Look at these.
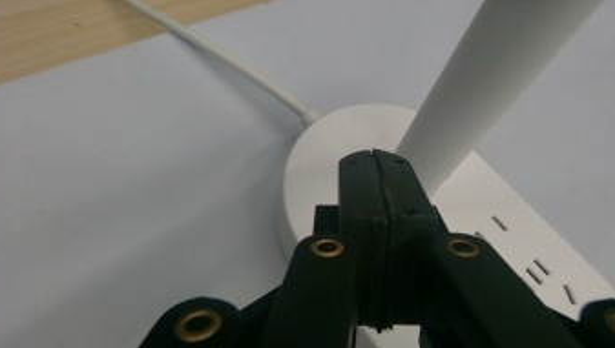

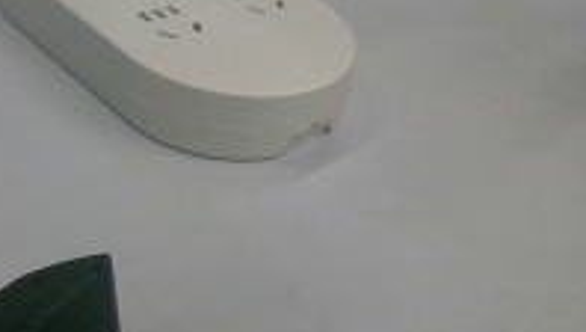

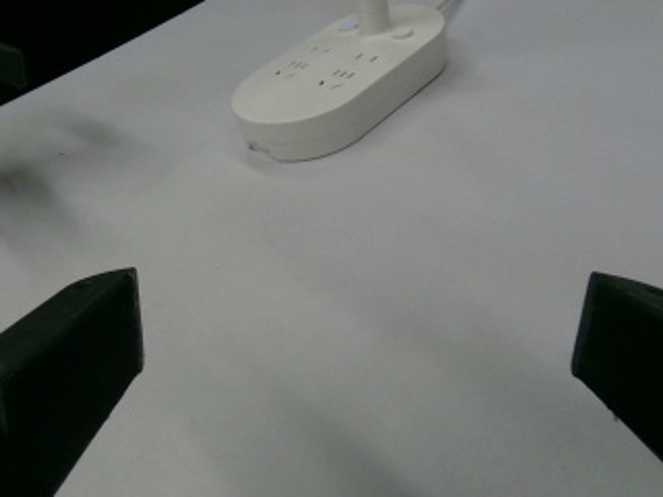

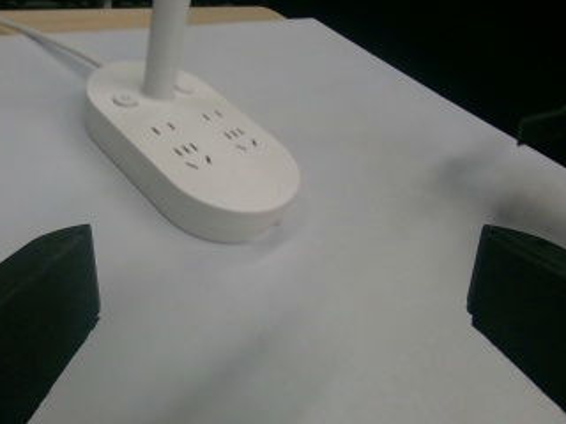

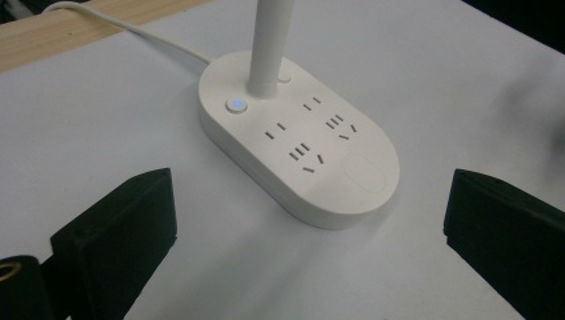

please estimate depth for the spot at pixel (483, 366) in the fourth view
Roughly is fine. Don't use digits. twenty-four centimetres
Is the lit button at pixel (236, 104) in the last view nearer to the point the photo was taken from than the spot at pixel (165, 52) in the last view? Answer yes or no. yes
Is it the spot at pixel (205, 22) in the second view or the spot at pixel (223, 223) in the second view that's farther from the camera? the spot at pixel (205, 22) in the second view
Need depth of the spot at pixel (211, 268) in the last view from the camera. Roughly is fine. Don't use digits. eighteen centimetres
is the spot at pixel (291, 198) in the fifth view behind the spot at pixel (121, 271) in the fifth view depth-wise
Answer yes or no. yes
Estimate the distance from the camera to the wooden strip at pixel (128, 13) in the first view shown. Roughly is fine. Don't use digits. twenty-six centimetres
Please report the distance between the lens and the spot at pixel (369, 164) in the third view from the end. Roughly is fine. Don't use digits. twenty-seven centimetres
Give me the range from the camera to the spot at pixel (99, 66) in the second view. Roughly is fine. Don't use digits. twenty-five centimetres
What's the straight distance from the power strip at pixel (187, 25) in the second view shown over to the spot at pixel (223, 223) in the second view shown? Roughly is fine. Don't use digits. eight centimetres
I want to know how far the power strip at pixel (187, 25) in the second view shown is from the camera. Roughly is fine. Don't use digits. twenty-six centimetres
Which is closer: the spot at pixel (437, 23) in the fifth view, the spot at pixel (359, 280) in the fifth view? the spot at pixel (359, 280) in the fifth view
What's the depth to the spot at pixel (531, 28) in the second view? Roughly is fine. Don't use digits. thirty-nine centimetres
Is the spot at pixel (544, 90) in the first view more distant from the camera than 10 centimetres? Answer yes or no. yes
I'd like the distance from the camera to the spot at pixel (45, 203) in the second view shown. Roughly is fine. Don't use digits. twenty-two centimetres
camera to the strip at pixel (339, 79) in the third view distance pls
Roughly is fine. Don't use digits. twenty-nine centimetres
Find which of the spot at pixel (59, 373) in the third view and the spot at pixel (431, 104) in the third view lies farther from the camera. the spot at pixel (431, 104) in the third view
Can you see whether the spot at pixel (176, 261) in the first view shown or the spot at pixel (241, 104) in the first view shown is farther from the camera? the spot at pixel (241, 104) in the first view shown
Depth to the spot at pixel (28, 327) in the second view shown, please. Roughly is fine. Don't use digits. seven centimetres
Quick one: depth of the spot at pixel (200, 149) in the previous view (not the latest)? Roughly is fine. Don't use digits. twenty-five centimetres
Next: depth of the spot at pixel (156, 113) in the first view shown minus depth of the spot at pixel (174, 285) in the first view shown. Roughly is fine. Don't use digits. four centimetres
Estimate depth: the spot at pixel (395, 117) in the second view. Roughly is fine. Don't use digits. twenty-nine centimetres
